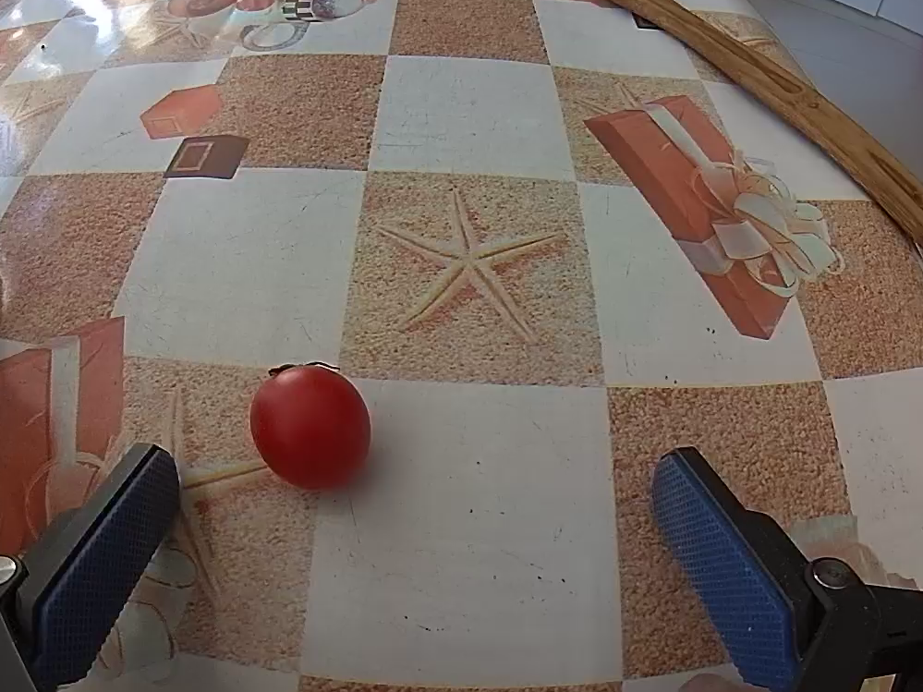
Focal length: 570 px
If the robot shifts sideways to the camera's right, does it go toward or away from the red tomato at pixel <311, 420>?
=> away from
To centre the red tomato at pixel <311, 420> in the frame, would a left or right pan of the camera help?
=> left
